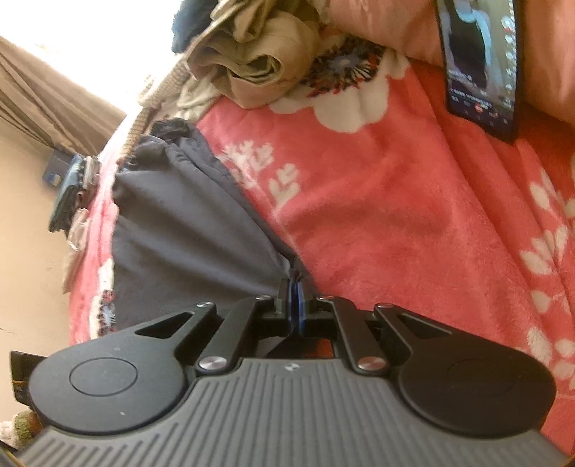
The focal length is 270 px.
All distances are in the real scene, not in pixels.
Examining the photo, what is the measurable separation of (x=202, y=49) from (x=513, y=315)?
0.420 meters

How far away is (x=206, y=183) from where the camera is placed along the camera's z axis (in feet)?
0.892

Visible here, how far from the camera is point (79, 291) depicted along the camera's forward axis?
0.519 m

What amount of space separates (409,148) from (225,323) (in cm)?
18.3

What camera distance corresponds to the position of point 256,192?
0.870ft

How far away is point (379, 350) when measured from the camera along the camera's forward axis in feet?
0.202

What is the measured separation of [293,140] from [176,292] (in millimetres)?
187

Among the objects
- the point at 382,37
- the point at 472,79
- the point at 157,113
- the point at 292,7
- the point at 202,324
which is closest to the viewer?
the point at 202,324

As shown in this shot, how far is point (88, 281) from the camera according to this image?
48.5cm

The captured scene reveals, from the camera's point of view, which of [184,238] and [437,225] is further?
[184,238]

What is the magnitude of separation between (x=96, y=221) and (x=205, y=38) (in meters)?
0.558

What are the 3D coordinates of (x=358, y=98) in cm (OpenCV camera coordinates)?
(6.5, -12.6, 23.8)

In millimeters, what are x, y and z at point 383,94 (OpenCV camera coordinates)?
(87, -127, 224)

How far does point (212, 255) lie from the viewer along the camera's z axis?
208mm

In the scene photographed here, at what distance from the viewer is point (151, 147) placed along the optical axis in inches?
13.75

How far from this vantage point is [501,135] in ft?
0.478

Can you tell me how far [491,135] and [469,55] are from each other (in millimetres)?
64

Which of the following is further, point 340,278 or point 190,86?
point 190,86

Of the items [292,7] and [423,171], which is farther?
[292,7]

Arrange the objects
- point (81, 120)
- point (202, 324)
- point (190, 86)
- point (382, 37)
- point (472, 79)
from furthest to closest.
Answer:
point (81, 120) > point (190, 86) > point (382, 37) > point (472, 79) > point (202, 324)

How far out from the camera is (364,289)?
0.167m

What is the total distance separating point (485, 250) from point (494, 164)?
0.067 metres

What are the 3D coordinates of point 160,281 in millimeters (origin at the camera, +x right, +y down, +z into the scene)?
(-129, 53, 234)
